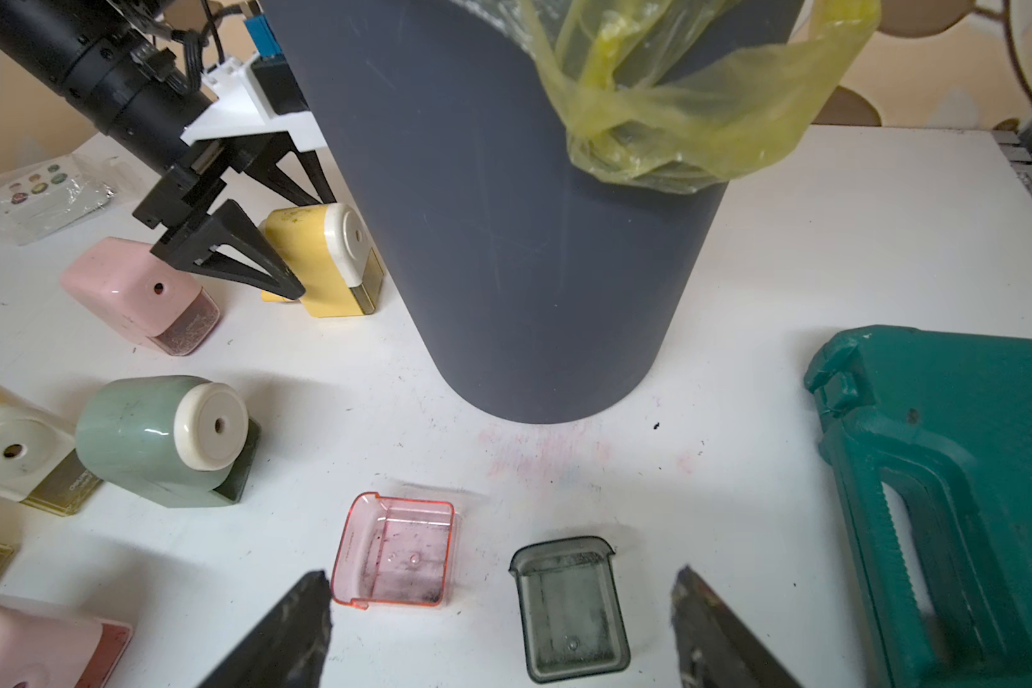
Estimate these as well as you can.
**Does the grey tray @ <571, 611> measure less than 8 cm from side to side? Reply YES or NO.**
YES

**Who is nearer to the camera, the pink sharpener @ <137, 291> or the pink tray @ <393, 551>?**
the pink tray

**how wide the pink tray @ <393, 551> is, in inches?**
2.9 in

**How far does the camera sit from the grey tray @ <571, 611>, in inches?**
9.3 in

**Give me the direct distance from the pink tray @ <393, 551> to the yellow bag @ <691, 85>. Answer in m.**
0.264 m

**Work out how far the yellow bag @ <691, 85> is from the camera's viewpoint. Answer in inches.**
4.2 in

